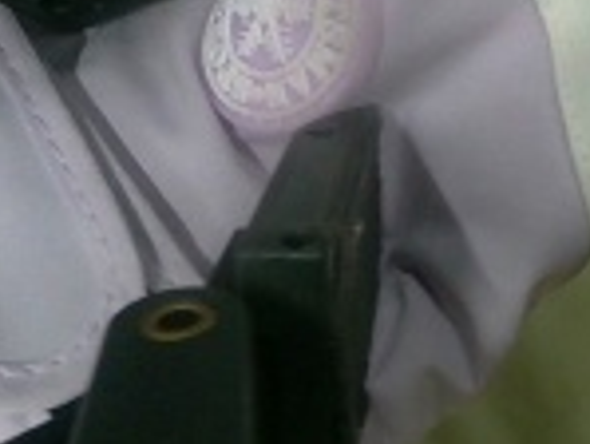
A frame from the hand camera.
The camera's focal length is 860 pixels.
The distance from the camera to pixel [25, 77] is 9 centimetres.
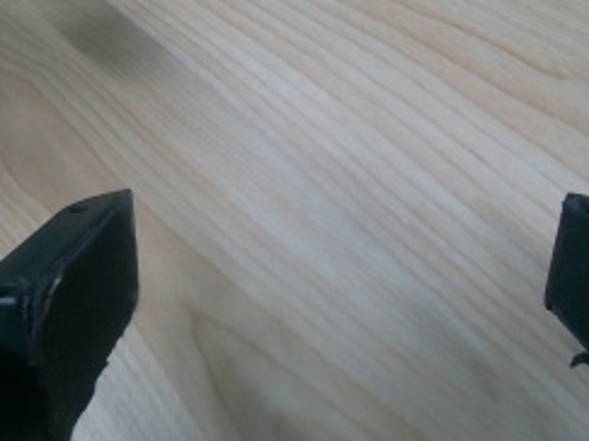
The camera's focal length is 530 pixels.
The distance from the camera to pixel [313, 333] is 13 centimetres.
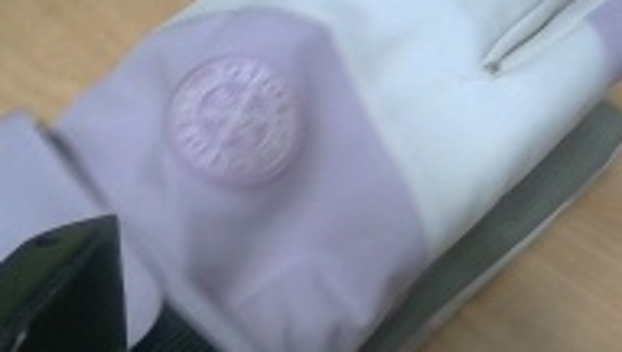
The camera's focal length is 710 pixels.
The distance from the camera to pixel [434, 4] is 18 centimetres.
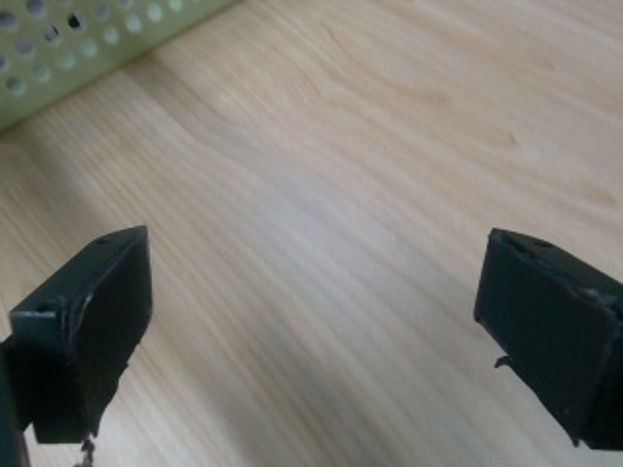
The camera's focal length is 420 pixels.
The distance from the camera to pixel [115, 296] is 7 centimetres.
